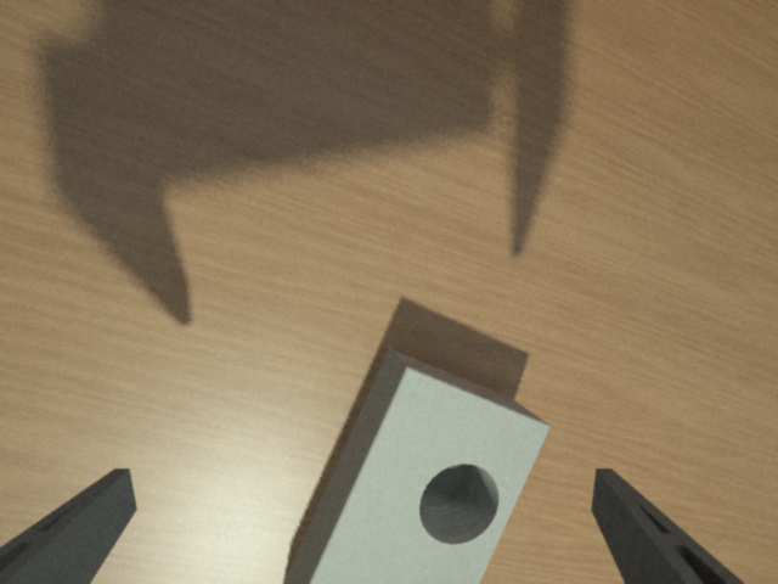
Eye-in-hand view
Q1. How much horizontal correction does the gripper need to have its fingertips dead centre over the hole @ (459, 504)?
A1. 49 millimetres

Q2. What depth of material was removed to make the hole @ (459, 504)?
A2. 24 millimetres

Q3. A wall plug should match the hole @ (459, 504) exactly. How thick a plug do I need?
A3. 28 millimetres

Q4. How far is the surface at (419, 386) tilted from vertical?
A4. 90°

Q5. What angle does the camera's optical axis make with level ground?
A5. 76°

